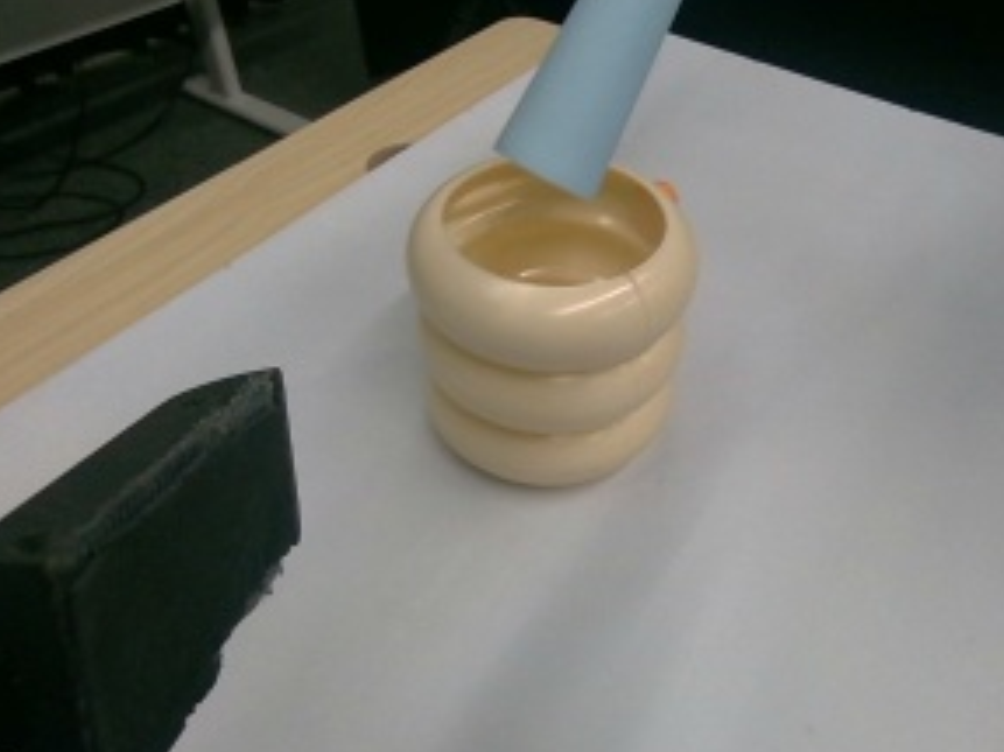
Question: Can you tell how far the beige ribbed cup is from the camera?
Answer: about 23.9 cm

